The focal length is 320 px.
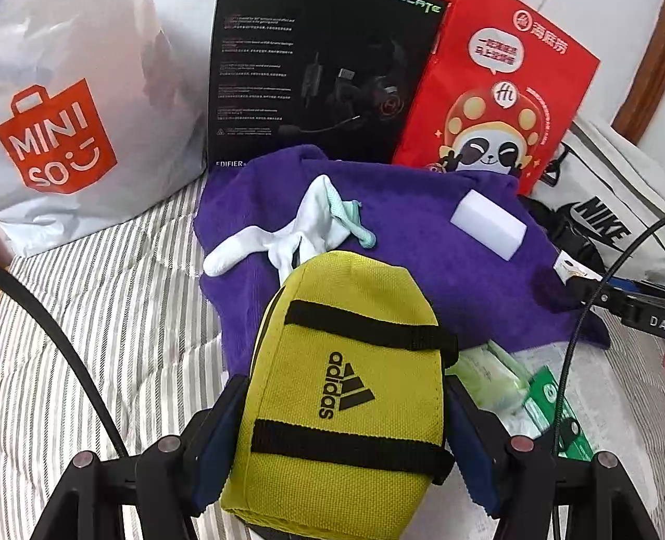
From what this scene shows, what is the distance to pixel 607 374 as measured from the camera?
0.238 m

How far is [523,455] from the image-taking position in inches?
2.45

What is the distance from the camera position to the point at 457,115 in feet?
1.012

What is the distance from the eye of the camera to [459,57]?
0.258 metres

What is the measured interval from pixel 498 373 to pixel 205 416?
17.6 cm

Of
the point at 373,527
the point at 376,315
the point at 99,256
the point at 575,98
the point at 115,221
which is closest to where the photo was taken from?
the point at 373,527

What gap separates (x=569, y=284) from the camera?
0.204 meters

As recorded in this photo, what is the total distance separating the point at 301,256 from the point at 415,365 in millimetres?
127

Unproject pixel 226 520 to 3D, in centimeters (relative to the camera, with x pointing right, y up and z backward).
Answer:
(-6.1, -13.8, -13.0)

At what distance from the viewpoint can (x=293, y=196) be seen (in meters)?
0.292

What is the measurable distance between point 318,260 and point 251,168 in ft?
0.658

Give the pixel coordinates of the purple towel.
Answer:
(402, 258)

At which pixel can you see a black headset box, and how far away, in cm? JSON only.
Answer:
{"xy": [318, 65], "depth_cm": 25.6}

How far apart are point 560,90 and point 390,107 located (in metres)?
0.230

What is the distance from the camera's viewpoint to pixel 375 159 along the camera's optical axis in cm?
35.0

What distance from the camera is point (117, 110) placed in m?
0.170

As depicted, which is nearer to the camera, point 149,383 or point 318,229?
point 149,383

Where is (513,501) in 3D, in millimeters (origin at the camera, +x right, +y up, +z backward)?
(41, -52, -50)

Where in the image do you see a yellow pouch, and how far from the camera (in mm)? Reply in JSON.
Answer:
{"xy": [344, 404], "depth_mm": 91}

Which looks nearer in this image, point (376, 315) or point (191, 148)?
point (376, 315)

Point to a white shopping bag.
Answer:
(63, 117)
